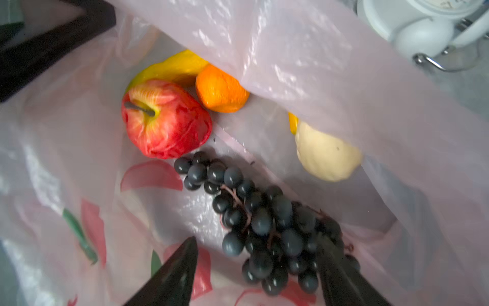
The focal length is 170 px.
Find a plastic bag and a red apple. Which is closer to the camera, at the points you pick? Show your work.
Plastic bag: at (299, 51), depth ≈ 8.1 cm
Red apple: at (168, 134), depth ≈ 13.3 cm
Compare the depths: 8.1 < 13.3
Answer: plastic bag
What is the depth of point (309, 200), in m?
0.190
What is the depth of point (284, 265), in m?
0.138
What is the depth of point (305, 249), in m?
0.137
